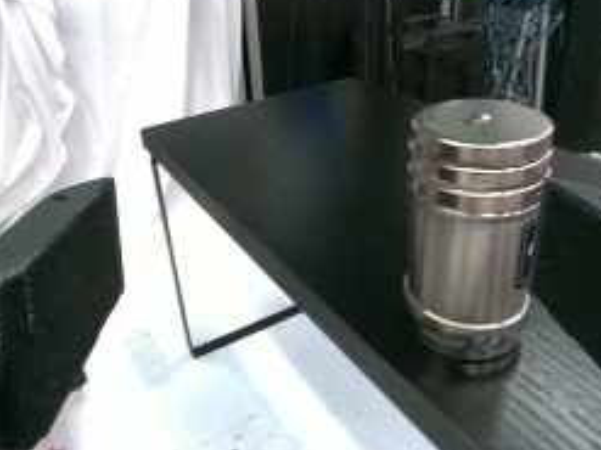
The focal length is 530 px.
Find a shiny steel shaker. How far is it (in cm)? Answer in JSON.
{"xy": [482, 139], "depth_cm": 14.8}
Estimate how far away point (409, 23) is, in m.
2.131
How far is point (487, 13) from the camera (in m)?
2.202
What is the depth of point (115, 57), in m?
1.800
